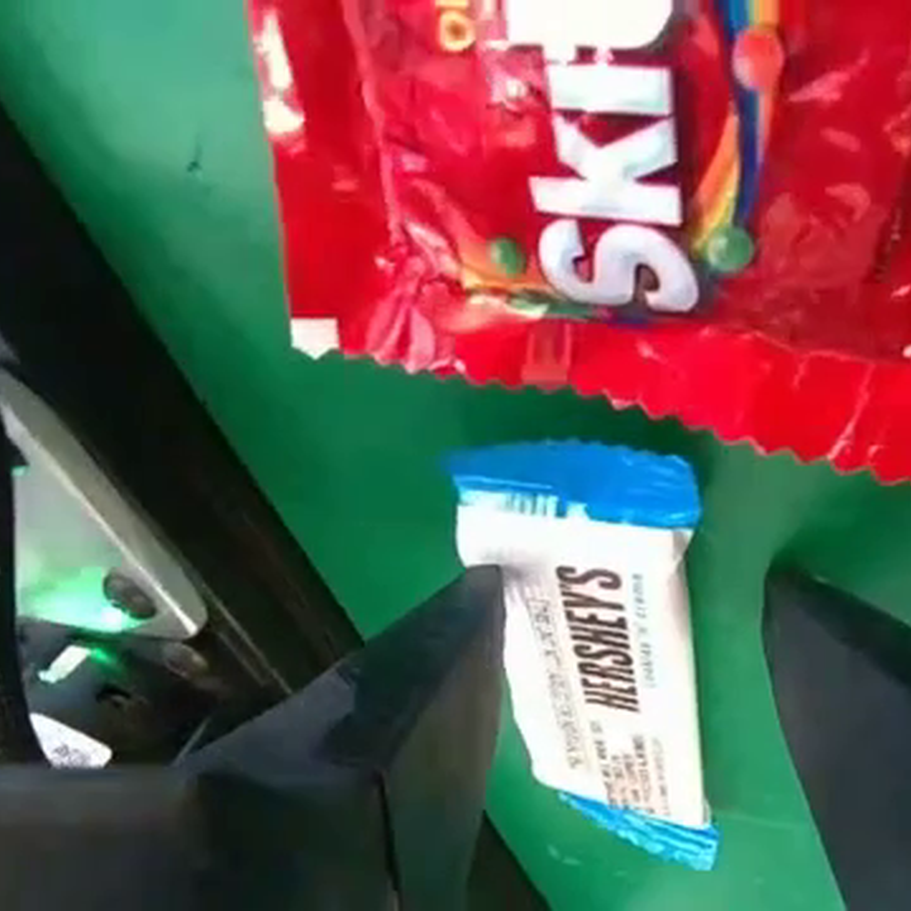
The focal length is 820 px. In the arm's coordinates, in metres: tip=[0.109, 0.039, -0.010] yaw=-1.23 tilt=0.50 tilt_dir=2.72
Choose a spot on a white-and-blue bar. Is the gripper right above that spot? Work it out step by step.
White-and-blue bar: pixel (598, 664)
Where the gripper would land: (651, 597)
Offset right in the picture ≈ -0.007 m
Offset up in the picture ≈ -0.018 m
Picture right, in the arm's axes = (cos(yaw), sin(yaw)) = (cos(-1.23), sin(-1.23)) = (0.334, -0.942)
Picture up, in the arm's axes = (-sin(yaw), cos(yaw)) = (0.942, 0.334)
Move = offset right × picture right + offset up × picture up = -0.007 × (0.334, -0.942) + (-0.018) × (0.942, 0.334) = (-0.019, 0.001) m
Goal = tip + move = (0.109, 0.039) + (-0.019, 0.001) = (0.090, 0.040) m
Distance to move = √((-0.019)² + 0.001²) = 0.019 m
Lined up (within 0.02 m)? 0.019 < 0.02, so yes
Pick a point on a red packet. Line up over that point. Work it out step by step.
Red packet: pixel (671, 206)
Where the gripper would land: (651, 597)
Offset right in the picture ≈ 0.001 m
Offset up in the picture ≈ 0.057 m
Picture right, in the arm's axes = (cos(yaw), sin(yaw)) = (cos(-1.23), sin(-1.23)) = (0.334, -0.942)
Picture up, in the arm's axes = (-sin(yaw), cos(yaw)) = (0.942, 0.334)
Move = offset right × picture right + offset up × picture up = 0.001 × (0.334, -0.942) + 0.057 × (0.942, 0.334) = (0.054, 0.018) m
Goal = tip + move = (0.109, 0.039) + (0.054, 0.018) = (0.163, 0.057) m
Distance to move = √(0.054² + 0.018²) = 0.057 m
Lined up before the move (within 0.02 m)? 0.057 ≥ 0.02, so no
